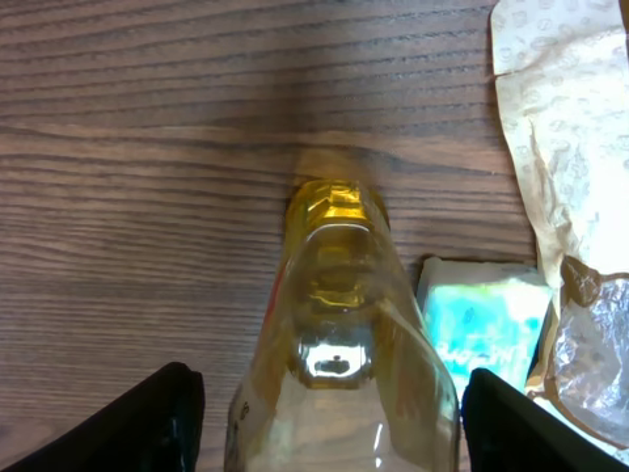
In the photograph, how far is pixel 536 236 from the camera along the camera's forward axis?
0.184 meters

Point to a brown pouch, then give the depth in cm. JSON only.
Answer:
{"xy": [577, 172], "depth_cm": 15.3}

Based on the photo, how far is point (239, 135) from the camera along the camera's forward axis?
0.590ft

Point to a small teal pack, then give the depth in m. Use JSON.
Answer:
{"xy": [485, 315], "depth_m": 0.172}

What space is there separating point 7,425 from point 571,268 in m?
0.301

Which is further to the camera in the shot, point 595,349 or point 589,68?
point 595,349

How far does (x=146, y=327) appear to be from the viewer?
0.215 metres

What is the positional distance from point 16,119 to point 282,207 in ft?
0.384

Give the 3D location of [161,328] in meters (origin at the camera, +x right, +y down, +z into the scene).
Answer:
(-0.076, 0.046, 0.215)

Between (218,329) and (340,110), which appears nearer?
(340,110)

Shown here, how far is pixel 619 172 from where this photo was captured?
5.82 inches

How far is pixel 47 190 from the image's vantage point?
19.2cm

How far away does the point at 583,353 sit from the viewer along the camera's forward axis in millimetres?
176

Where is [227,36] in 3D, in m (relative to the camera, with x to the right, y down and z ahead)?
(-0.034, -0.078, 0.167)

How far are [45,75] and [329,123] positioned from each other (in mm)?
117

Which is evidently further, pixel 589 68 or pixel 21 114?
pixel 21 114

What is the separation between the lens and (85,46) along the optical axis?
0.170 metres

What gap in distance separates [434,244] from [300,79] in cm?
9.3

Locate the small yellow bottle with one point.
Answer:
[334,302]

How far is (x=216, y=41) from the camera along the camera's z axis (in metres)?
0.167
